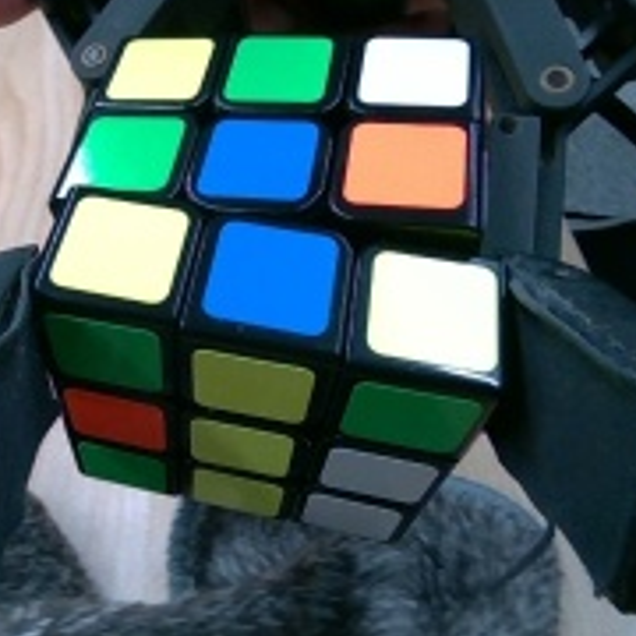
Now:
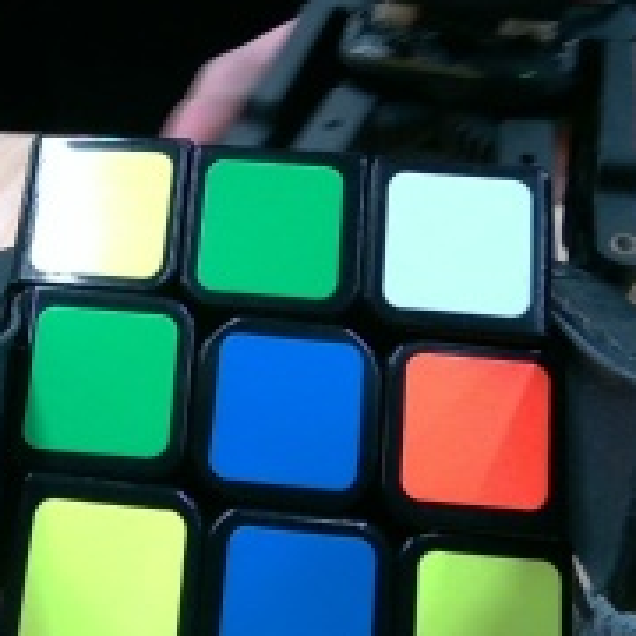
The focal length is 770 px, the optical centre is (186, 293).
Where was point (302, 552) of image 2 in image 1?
out of view
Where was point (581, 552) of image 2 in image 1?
on the gripper
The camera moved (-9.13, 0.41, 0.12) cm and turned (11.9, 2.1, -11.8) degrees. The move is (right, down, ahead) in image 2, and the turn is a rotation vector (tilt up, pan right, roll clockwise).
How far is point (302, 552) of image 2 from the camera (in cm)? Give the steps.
Same point in image 1: out of view, so can't triangulate
Depth ≈ 8.4 cm
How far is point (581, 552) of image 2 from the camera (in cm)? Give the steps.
Same point in image 1: it moves with the camera, so can't triangulate
Depth ≈ 8.1 cm
